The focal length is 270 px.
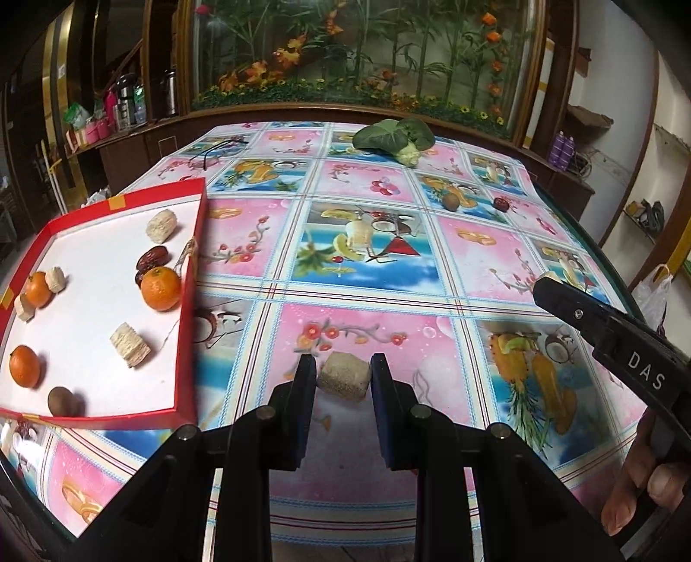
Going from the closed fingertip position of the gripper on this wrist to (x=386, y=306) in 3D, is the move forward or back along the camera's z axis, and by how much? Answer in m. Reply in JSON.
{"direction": "forward", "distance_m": 0.058}

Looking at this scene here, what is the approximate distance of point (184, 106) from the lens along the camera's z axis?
3.059 feet

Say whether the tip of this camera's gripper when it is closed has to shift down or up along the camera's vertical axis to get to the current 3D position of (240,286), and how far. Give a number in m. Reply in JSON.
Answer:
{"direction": "up", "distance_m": 0.039}

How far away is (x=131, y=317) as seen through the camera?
0.15 m

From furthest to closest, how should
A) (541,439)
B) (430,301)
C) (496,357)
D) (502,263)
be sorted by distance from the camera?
(502,263) > (430,301) > (496,357) > (541,439)

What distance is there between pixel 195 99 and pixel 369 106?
91.4cm

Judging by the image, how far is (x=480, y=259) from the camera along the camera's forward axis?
0.24m

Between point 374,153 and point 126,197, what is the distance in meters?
0.40

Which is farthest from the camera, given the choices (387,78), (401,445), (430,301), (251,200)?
(387,78)

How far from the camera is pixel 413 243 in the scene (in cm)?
24.6

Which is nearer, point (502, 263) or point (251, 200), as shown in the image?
point (502, 263)

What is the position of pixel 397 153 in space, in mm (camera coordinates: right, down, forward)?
(92, -234, 398)

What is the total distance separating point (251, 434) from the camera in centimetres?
6.9

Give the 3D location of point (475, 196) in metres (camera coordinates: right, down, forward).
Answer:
(0.209, -0.151, 0.361)

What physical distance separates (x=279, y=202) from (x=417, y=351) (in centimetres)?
21.4

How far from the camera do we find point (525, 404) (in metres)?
0.14

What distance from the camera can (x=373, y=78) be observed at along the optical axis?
3.154ft

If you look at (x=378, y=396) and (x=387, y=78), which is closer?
(x=378, y=396)

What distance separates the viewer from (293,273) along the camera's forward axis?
0.670ft

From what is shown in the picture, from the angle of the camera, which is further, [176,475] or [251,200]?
[251,200]

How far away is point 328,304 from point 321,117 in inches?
46.09

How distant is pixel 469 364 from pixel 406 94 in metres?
1.33

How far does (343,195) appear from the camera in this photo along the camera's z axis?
30.0cm

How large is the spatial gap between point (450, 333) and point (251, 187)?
0.917 ft

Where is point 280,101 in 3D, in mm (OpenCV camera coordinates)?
(-298, -913, 1010)

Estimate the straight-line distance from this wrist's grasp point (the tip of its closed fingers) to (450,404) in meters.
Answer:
0.07

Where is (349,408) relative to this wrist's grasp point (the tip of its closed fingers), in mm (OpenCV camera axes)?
(4, 28, 5)
